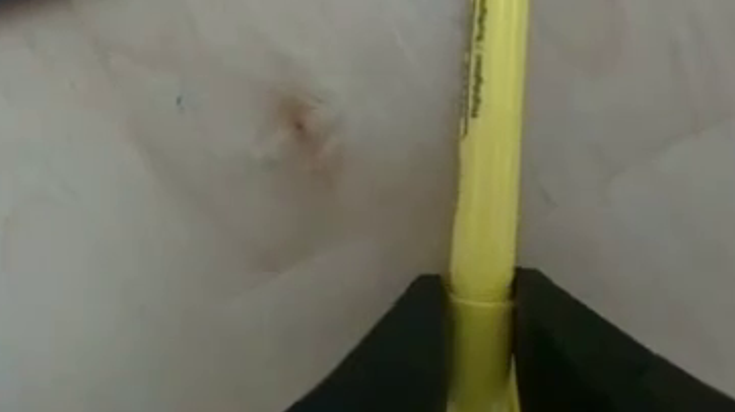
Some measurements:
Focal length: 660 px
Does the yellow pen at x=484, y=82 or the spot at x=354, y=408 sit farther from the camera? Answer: The yellow pen at x=484, y=82.
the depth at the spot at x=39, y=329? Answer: 4 inches.
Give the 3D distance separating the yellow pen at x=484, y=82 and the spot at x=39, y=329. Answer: 3 inches.
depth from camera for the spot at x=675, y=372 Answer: 3 inches.
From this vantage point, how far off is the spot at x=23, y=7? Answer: 4 inches.
